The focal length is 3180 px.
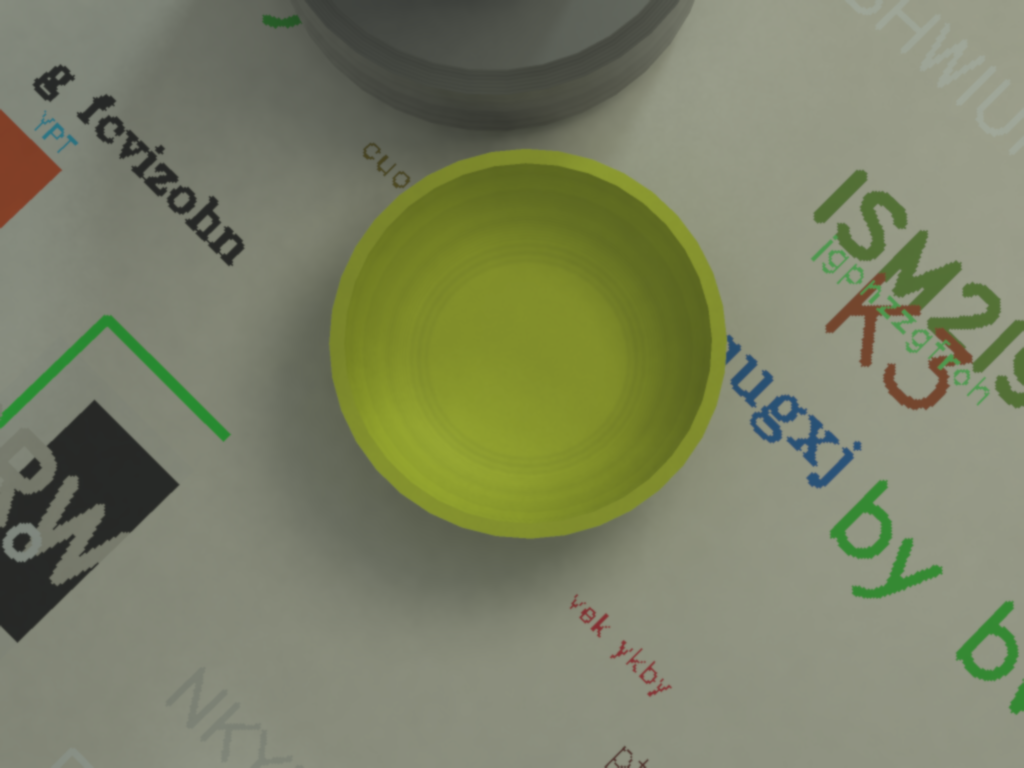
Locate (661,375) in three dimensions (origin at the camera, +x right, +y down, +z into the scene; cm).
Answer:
(3.0, -0.2, 64.7)

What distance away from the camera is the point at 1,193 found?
2.174 feet

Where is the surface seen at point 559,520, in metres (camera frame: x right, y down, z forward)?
(0.009, 0.027, 0.627)

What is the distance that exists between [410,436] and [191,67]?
93mm

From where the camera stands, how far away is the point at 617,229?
64.9 cm

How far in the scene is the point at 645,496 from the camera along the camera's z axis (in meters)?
0.628

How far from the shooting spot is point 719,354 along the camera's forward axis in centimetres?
63.3

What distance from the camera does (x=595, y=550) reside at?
25.53 inches

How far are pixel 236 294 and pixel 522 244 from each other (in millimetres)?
60

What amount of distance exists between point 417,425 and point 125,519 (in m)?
0.063

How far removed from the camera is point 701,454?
652 mm

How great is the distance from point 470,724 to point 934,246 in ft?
0.453

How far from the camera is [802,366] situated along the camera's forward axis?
656 millimetres

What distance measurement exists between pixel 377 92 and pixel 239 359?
0.204 ft

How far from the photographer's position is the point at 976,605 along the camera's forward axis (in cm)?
64.6

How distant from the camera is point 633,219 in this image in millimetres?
645

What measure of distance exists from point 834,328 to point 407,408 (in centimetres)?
9.0

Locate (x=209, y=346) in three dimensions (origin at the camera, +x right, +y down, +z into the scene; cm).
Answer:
(-6.2, -0.8, 65.6)
